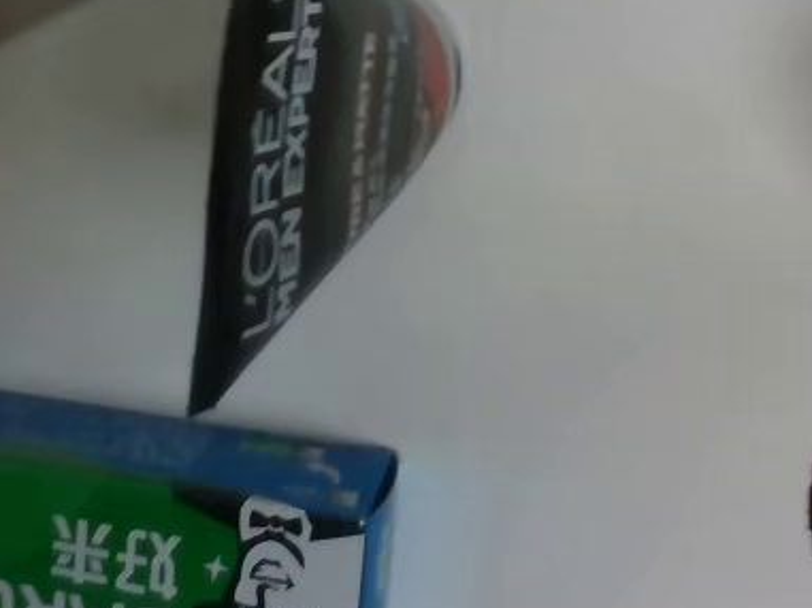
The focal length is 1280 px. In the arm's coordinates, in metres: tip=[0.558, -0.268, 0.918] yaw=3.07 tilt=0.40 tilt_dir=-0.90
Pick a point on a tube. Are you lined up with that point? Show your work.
Tube: pixel (305, 152)
Spot straight below the gripper: (514, 167)
Error right in the picture ≈ -0.024 m
Error up in the picture ≈ 0.016 m
Picture right, in the arm's axes = (cos(yaw), sin(yaw)) = (cos(3.07), sin(3.07)) = (-0.997, 0.072)
Picture up, in the arm's axes = (-sin(yaw), cos(yaw)) = (-0.072, -0.997)
Move = error right × picture right + error up × picture up = -0.024 × (-0.997, 0.072) + 0.016 × (-0.072, -0.997) = (0.023, -0.018) m
Target = tip + move = (0.558, -0.268) + (0.023, -0.018) = (0.581, -0.286) m
Length of the move = √(0.023² + (-0.018)²) = 0.029 m
Lined up (within 0.02 m)? 0.029 ≥ 0.02, so no
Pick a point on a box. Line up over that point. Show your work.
Box: pixel (58, 519)
Spot straight below the gripper: (514, 167)
Error right in the picture ≈ -0.101 m
Error up in the picture ≈ -0.080 m
Picture right, in the arm's axes = (cos(yaw), sin(yaw)) = (cos(3.07), sin(3.07)) = (-0.997, 0.072)
Picture up, in the arm's axes = (-sin(yaw), cos(yaw)) = (-0.072, -0.997)
Move = error right × picture right + error up × picture up = -0.101 × (-0.997, 0.072) + (-0.080) × (-0.072, -0.997) = (0.106, 0.072) m
Target = tip + move = (0.558, -0.268) + (0.106, 0.072) = (0.664, -0.196) m
Length of the move = √(0.106² + 0.072²) = 0.128 m
Lined up before moving (within 0.02 m)? 0.128 ≥ 0.02, so no
